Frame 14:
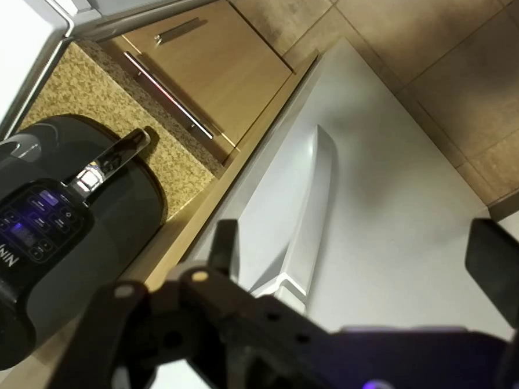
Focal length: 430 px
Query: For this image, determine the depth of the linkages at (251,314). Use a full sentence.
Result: The distance between the lens and the linkages at (251,314) is 0.092 m.
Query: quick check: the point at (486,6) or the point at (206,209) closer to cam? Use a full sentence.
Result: Of the point at (486,6) and the point at (206,209), nearest the camera position is the point at (206,209).
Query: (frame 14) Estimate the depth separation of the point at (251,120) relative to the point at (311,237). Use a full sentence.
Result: The range offset of the point at (251,120) beyond the point at (311,237) is 0.574 m.
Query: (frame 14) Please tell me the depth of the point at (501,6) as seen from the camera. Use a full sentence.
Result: The image puts the point at (501,6) at a depth of 1.181 m.
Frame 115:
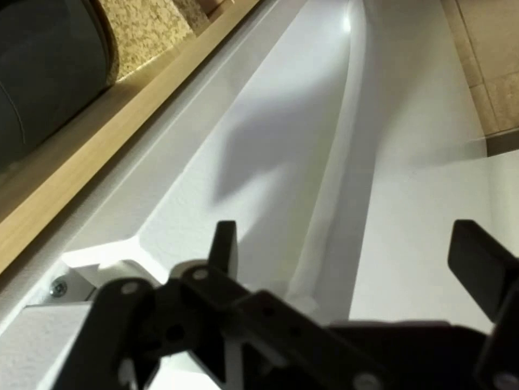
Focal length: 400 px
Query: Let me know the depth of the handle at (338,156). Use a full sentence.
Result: Along the camera's viewing axis, the handle at (338,156) is 0.192 m out.
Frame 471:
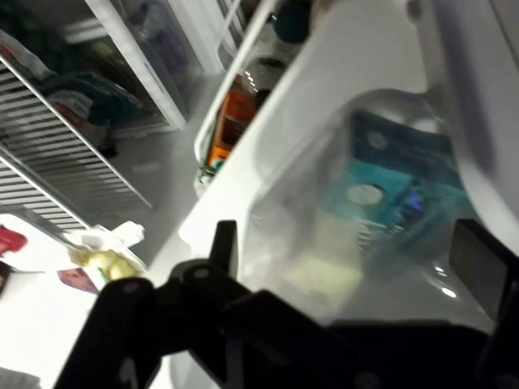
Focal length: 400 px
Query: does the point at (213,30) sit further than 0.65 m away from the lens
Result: yes
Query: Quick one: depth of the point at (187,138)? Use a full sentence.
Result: From the lens, the point at (187,138) is about 1.160 m away.
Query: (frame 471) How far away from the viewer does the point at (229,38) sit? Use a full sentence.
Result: The image puts the point at (229,38) at a depth of 1.207 m.
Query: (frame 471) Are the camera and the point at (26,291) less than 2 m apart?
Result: yes
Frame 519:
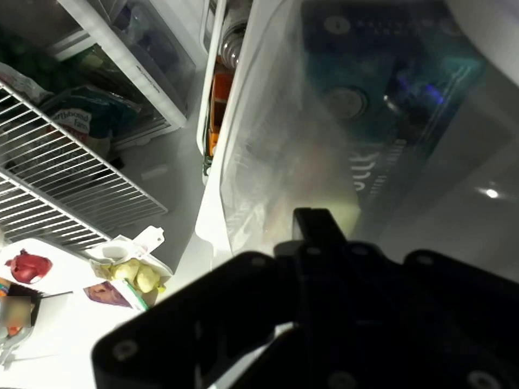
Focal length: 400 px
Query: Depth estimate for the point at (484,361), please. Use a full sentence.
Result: Seen from the camera, the point at (484,361) lies at a depth of 0.075 m.
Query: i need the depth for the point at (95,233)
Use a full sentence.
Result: From the lens, the point at (95,233) is about 0.741 m away.
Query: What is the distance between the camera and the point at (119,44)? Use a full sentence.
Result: The camera sees the point at (119,44) at a depth of 0.917 m.
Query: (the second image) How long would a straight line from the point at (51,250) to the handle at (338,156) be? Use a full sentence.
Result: Measured point to point, the point at (51,250) and the handle at (338,156) are 0.172 m apart.
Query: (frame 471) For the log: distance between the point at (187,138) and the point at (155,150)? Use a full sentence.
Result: In the real scene, the point at (187,138) and the point at (155,150) are separated by 0.103 m, point to point.
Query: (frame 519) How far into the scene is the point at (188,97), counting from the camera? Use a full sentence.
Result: The camera sees the point at (188,97) at a depth of 1.185 m.
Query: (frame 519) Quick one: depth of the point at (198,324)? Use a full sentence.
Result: The point at (198,324) lies at roughly 0.094 m from the camera.
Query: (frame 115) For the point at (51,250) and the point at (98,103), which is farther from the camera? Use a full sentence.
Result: Between the point at (51,250) and the point at (98,103), the object deeper in the scene is the point at (98,103).
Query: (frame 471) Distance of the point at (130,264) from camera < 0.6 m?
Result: no
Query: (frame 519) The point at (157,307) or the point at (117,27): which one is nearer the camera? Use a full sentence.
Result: Comparing how far the point at (157,307) and the point at (117,27) are from the camera, the nearer is the point at (157,307).
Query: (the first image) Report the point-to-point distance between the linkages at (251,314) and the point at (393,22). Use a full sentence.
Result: A straight line from the linkages at (251,314) to the point at (393,22) would be 1.373 m long.
